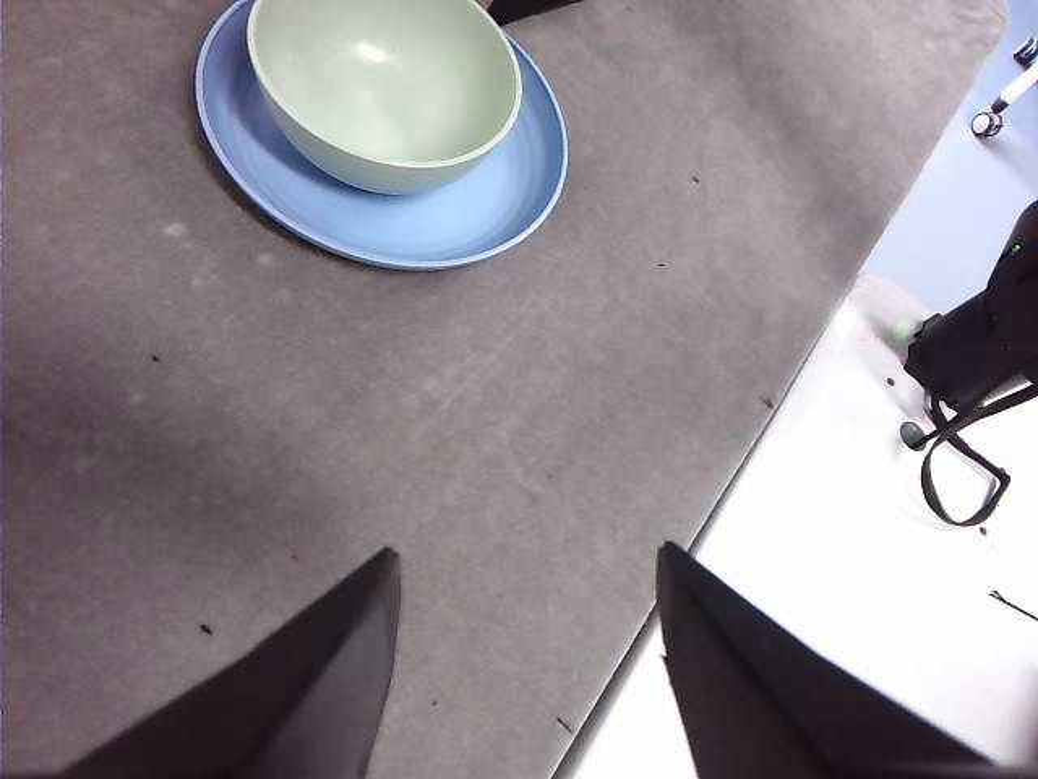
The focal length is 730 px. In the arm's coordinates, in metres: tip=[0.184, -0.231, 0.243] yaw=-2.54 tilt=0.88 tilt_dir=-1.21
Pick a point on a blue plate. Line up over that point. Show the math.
Blue plate: pixel (451, 226)
Spot straight below the gripper: (389, 701)
Offset right in the image ≈ 0.011 m
Offset up in the image ≈ 0.244 m
Image right, in the arm's axes = (cos(yaw), sin(yaw)) = (cos(-2.54), sin(-2.54)) = (-0.824, -0.566)
Image up, in the arm's axes = (-sin(yaw), cos(yaw)) = (0.566, -0.824)
Move = offset right × image right + offset up × image up = 0.011 × (-0.824, -0.566) + 0.244 × (0.566, -0.824) = (0.129, -0.207) m
Goal = tip + move = (0.184, -0.231) + (0.129, -0.207) = (0.313, -0.438) m
Length of the move = √(0.129² + (-0.207)²) = 0.244 m
Lined up before moving (within 0.02 m)? 0.244 ≥ 0.02, so no
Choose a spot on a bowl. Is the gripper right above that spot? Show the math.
Bowl: pixel (394, 93)
Spot straight below the gripper: (389, 701)
Offset right in the image ≈ -0.028 m
Offset up in the image ≈ 0.331 m
Image right, in the arm's axes = (cos(yaw), sin(yaw)) = (cos(-2.54), sin(-2.54)) = (-0.824, -0.566)
Image up, in the arm's axes = (-sin(yaw), cos(yaw)) = (0.566, -0.824)
Move = offset right × image right + offset up × image up = -0.028 × (-0.824, -0.566) + 0.331 × (0.566, -0.824) = (0.210, -0.257) m
Goal = tip + move = (0.184, -0.231) + (0.210, -0.257) = (0.394, -0.488) m
Length of the move = √(0.210² + (-0.257)²) = 0.332 m
Lined up (within 0.02 m)? 0.332 ≥ 0.02, so no
